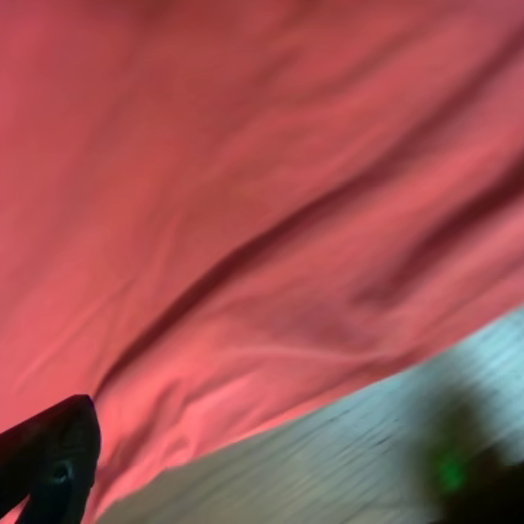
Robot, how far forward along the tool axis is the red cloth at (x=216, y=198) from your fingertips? Still 14.0 centimetres.
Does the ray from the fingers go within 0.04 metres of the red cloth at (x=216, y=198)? no
